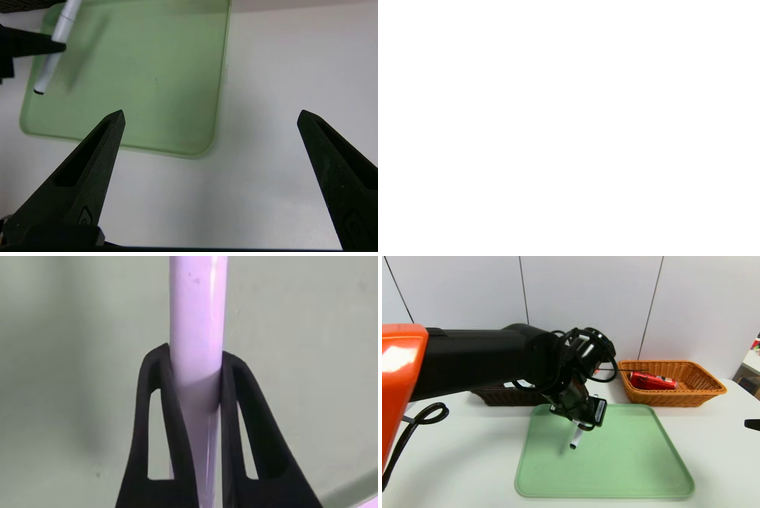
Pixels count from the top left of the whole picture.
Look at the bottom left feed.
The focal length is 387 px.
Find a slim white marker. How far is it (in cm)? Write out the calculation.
Position in the image: (198, 295)
Edge pixels: (170, 349), (222, 349)
Size in pixels = 222 - 170 = 52 px
Real size ≈ 1.5 cm
Distance from the camera = focal length · real size / size in pixels = 387 · 1.5 / 52 = 11.2 cm
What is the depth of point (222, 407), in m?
0.10
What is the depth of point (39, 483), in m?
0.22
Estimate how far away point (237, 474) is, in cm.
7.7
